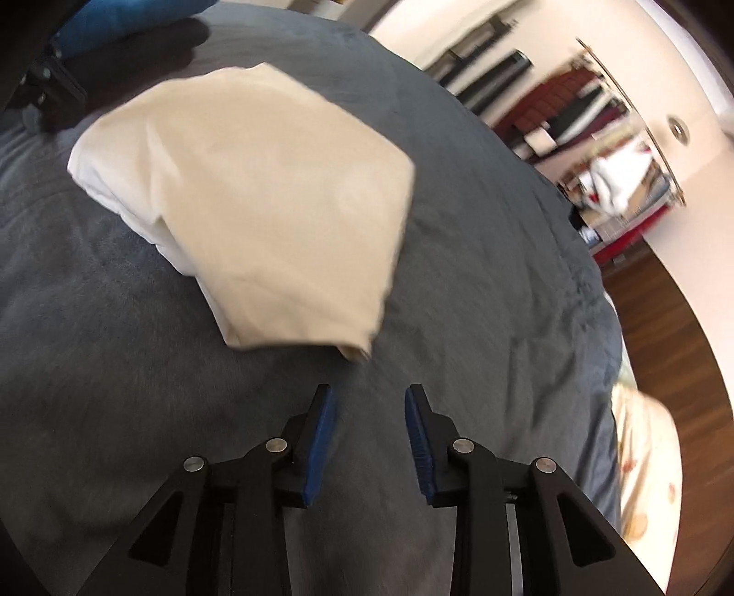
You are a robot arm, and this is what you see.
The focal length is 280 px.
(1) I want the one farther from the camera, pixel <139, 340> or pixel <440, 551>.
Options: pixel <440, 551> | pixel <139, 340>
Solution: pixel <440, 551>
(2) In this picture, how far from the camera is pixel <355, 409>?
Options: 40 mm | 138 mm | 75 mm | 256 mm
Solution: 138 mm
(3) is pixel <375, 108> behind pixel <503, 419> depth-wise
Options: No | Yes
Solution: Yes
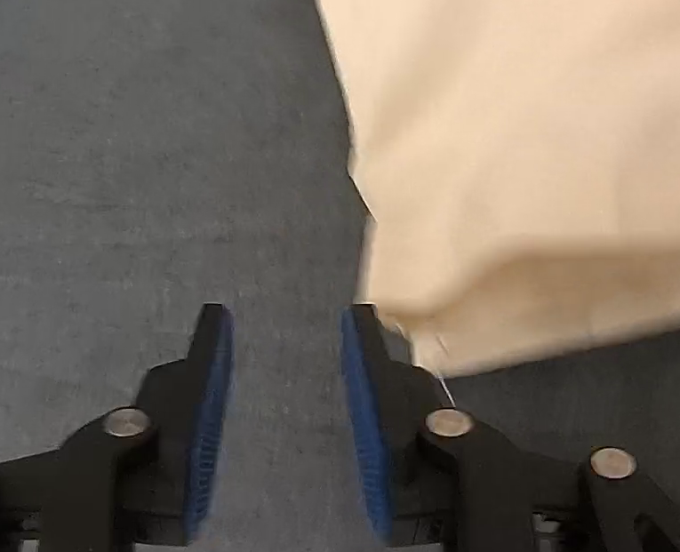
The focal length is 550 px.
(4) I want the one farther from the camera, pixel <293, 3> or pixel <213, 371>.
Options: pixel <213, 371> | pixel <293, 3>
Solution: pixel <293, 3>
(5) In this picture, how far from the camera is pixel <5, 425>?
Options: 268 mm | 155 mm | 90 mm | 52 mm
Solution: 268 mm
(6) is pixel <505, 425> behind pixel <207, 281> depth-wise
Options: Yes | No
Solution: No
